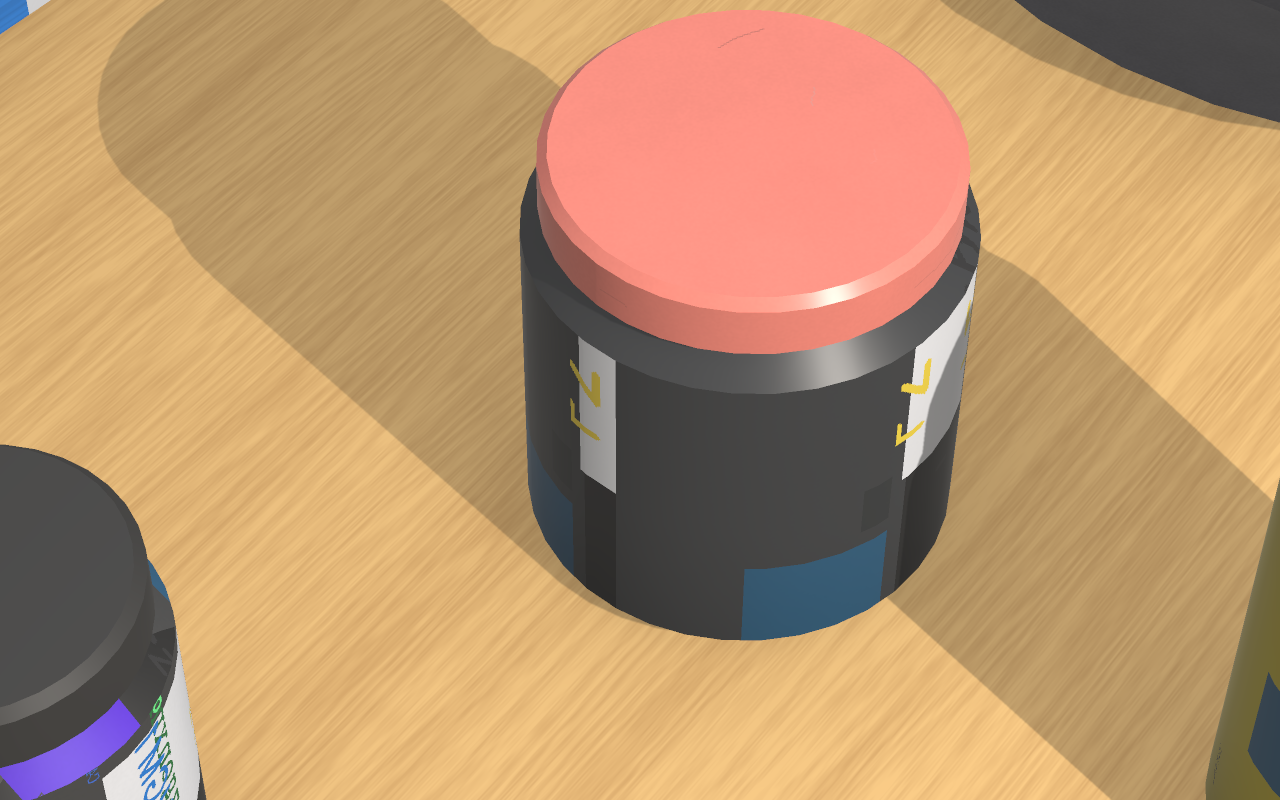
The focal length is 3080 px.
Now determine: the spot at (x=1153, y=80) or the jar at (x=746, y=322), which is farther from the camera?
the spot at (x=1153, y=80)
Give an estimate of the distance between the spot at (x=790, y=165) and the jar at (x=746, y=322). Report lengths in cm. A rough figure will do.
4 centimetres
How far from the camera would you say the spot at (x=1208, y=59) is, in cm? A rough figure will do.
72 centimetres
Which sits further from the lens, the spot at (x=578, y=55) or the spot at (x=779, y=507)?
the spot at (x=578, y=55)
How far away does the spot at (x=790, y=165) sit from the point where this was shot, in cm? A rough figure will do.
58 centimetres
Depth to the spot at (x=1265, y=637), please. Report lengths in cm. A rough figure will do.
54 centimetres
